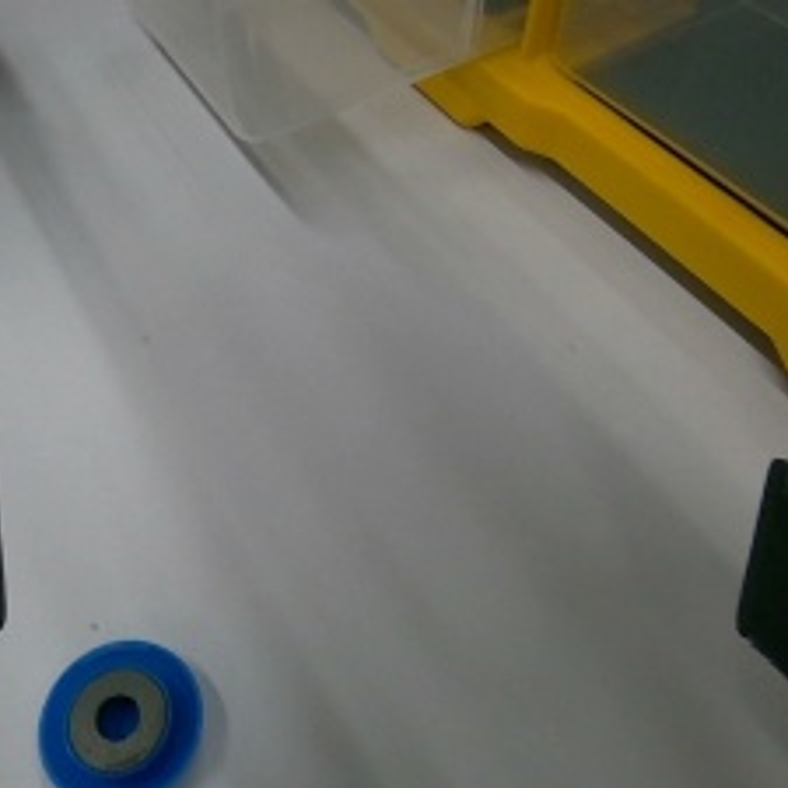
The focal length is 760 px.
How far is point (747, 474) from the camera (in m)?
0.163
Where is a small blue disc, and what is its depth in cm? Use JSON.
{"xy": [120, 712], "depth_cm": 13.8}
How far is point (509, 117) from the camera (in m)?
0.212
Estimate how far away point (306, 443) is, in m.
0.174
